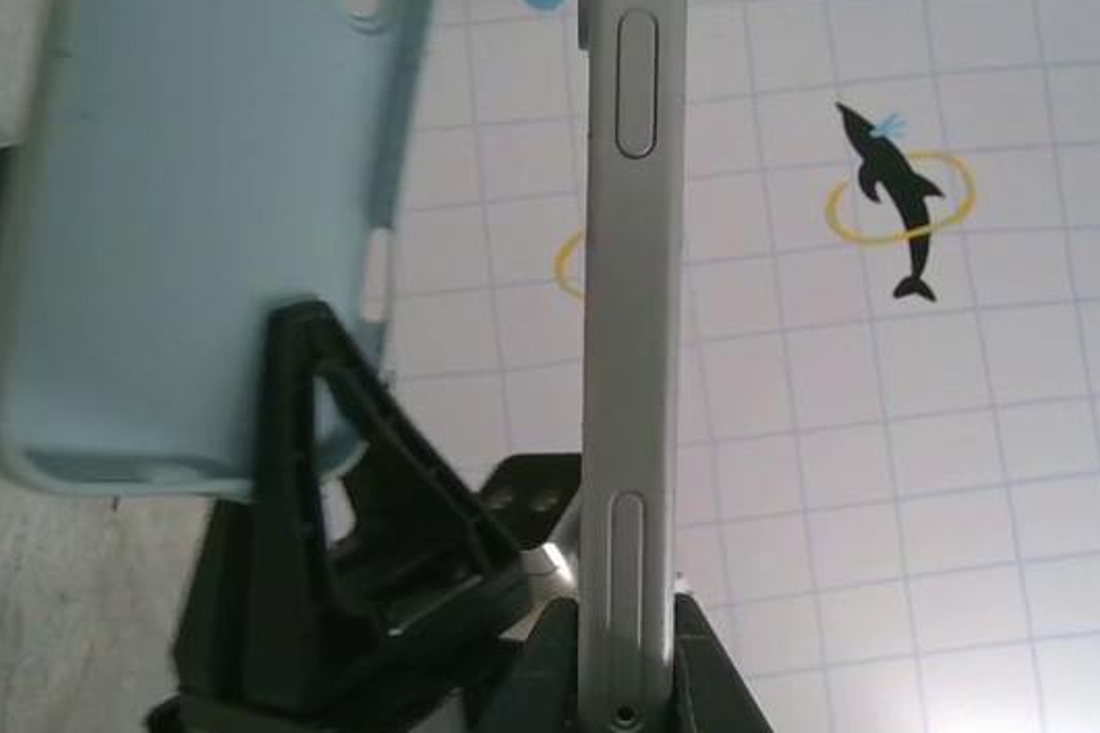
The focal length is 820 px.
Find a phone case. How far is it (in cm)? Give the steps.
Pixel: (208, 168)
Opposite edges: (26, 143), (395, 200)
Apparent span = sqrt((395 - 26)^2 + (200 - 143)^2) = 373 px
Physical span ≈ 7.4 cm
Distance from the camera = focal length * physical span / apparent span = 820 * 7.4 / 373 = 16.3 cm
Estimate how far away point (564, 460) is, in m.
0.255
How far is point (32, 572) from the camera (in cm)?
36.2
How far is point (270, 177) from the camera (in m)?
0.168
